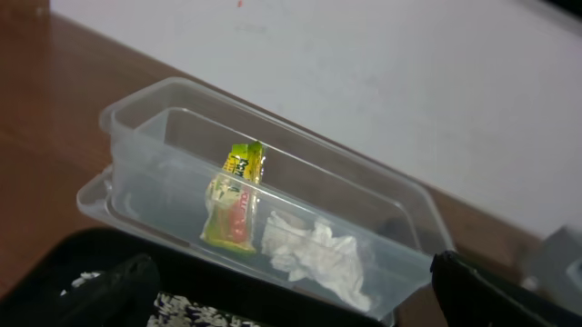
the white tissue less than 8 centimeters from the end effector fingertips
No.
